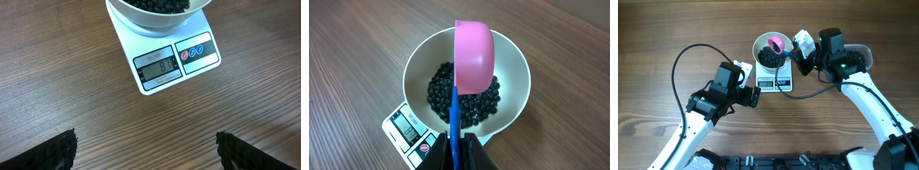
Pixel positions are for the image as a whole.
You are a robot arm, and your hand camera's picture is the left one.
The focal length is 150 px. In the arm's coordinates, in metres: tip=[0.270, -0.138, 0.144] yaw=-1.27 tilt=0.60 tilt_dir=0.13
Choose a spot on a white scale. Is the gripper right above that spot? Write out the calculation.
White scale: pixel (197, 64)
Where the gripper would land: (139, 119)
Offset right in the image ≈ 0.095 m
Offset up in the image ≈ 0.091 m
Image right, in the arm's axes = (cos(yaw), sin(yaw)) = (cos(-1.27), sin(-1.27)) = (0.296, -0.955)
Image up, in the arm's axes = (-sin(yaw), cos(yaw)) = (0.955, 0.296)
Move = offset right × image right + offset up × image up = 0.095 × (0.296, -0.955) + 0.091 × (0.955, 0.296) = (0.115, -0.064) m
New position = tip + move = (0.270, -0.138) + (0.115, -0.064) = (0.385, -0.202) m
Distance to move = √(0.115² + (-0.064)²) = 0.132 m
Lined up (within 0.02 m)? 0.132 ≥ 0.02, so no
